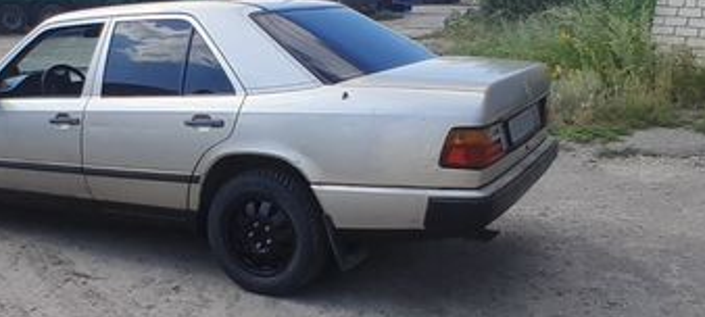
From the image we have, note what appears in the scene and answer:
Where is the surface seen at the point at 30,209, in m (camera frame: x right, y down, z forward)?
(-2.07, 0.33, 5.31)

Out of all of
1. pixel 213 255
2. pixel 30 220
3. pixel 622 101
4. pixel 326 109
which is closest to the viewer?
pixel 326 109

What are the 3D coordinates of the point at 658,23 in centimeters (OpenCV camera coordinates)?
(331, -147, 964)

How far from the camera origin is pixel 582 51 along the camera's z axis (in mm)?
9356

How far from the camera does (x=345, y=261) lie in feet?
13.4

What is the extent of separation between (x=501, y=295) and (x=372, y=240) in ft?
2.60

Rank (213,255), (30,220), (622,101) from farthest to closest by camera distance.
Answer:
1. (622,101)
2. (30,220)
3. (213,255)

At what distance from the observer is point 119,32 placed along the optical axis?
15.4 feet

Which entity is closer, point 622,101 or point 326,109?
point 326,109

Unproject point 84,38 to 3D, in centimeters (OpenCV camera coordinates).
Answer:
(-157, -70, 487)

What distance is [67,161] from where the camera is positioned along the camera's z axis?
471cm

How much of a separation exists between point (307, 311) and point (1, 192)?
7.43 ft

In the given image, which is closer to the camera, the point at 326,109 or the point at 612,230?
the point at 326,109

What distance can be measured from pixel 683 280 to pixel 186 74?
2.78 metres

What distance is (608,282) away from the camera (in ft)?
14.8

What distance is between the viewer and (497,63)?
185 inches

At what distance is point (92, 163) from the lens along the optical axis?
4.61 metres

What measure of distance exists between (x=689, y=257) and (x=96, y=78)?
3448mm

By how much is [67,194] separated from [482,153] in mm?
2470

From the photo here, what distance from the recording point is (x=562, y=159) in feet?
23.9

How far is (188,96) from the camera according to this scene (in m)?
4.34

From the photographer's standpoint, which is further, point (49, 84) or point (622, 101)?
point (622, 101)

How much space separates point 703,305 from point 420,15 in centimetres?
3301
